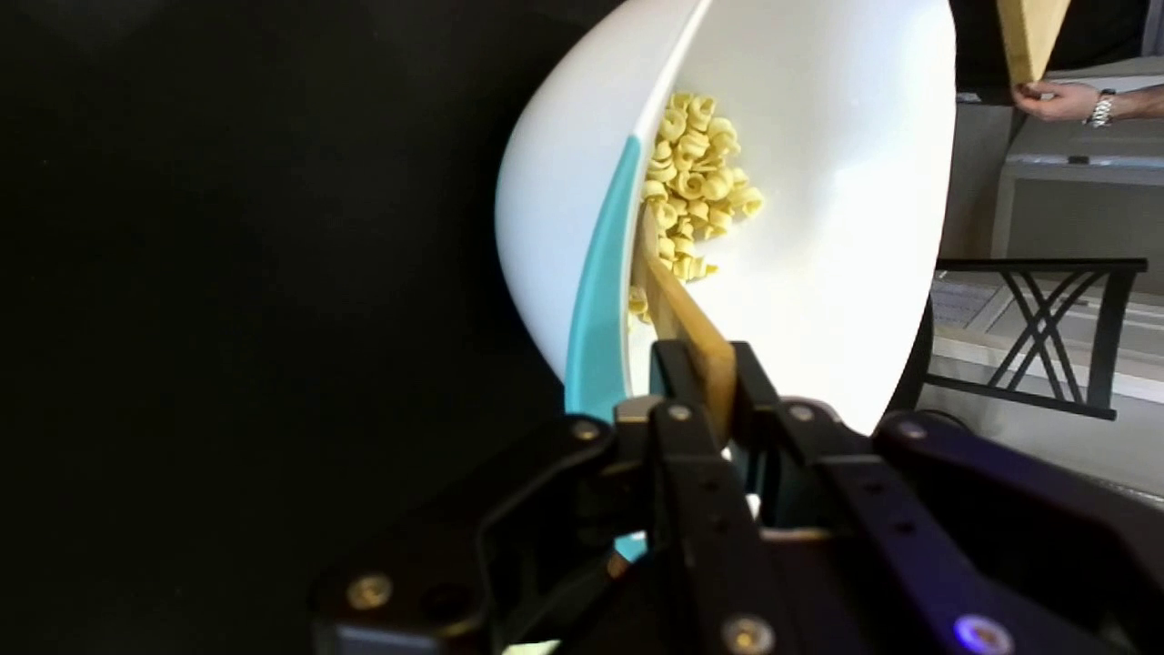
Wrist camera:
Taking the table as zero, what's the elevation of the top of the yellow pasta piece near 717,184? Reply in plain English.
It reaches 4.9 centimeters.
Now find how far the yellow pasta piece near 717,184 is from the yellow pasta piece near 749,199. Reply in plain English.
~2.8 centimeters
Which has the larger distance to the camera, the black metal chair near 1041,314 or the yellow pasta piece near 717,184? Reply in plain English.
That would be the black metal chair.
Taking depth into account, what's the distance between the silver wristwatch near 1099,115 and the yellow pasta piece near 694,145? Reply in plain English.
Somewhere around 108.0 centimeters.
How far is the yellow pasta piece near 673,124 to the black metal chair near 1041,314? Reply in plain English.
Roughly 173.8 centimeters.
